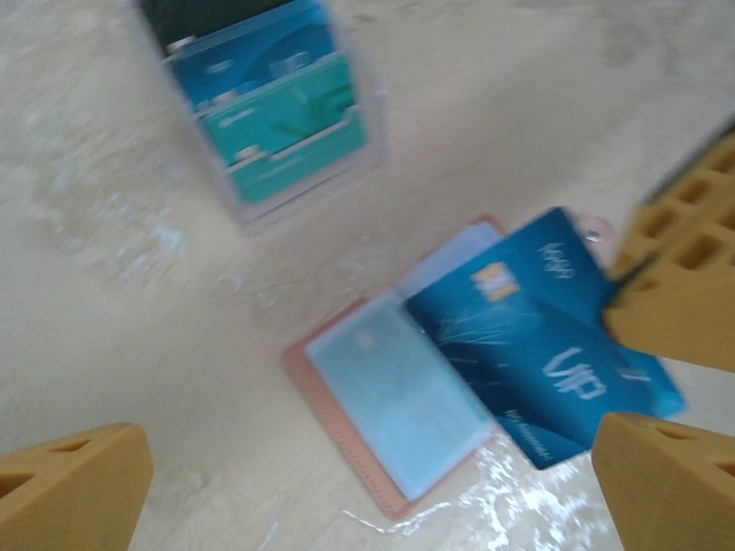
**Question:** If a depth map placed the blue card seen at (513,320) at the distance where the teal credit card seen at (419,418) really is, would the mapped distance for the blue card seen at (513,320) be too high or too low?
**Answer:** too high

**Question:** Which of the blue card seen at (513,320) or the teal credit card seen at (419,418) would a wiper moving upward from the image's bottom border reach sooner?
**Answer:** the teal credit card

